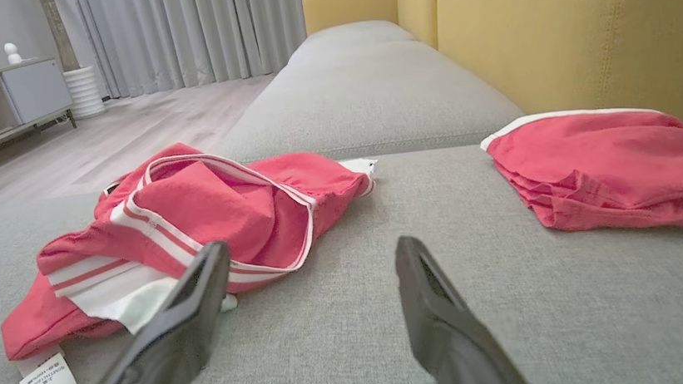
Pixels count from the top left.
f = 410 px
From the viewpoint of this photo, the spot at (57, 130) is 274.3 centimeters away.
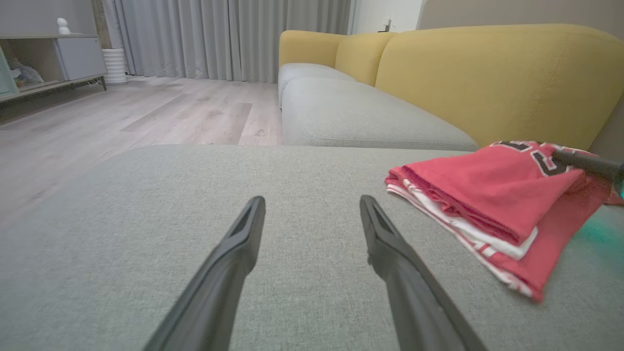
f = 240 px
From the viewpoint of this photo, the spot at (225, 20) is 292.9 centimeters away.
